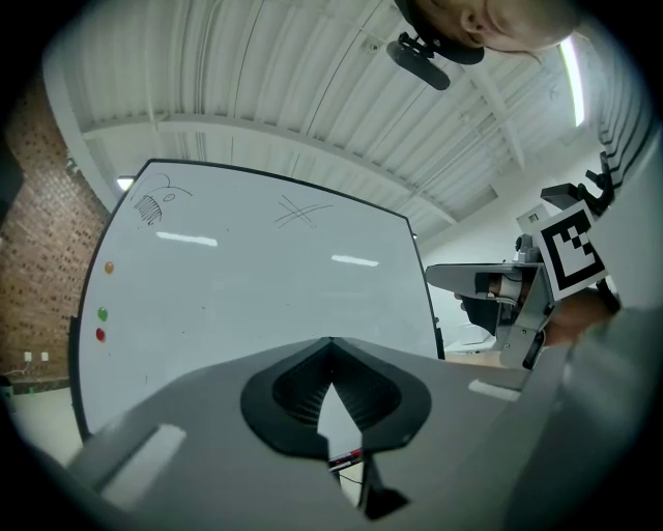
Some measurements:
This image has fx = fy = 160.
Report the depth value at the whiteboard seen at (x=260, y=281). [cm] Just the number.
35.1

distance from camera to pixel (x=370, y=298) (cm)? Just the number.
47.0

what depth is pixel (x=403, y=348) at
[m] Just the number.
0.451

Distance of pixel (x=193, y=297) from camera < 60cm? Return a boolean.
True

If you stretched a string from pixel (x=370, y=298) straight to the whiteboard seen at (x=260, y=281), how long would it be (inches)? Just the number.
12.5

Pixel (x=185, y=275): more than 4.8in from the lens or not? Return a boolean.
True

